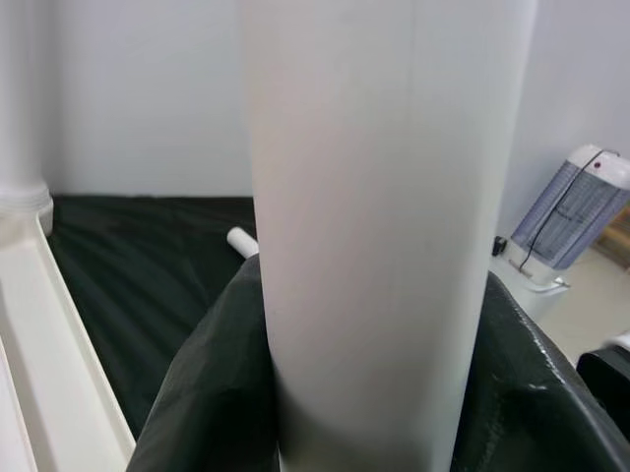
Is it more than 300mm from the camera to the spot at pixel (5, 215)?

Yes

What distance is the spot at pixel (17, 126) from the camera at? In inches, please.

That's 16.3in.

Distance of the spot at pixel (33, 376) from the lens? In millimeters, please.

Roughly 304mm.

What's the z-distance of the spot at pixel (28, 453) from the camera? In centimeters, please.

26.4cm from the camera.

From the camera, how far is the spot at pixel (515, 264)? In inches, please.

It's 46.1in away.

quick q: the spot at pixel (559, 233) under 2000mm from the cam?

Yes

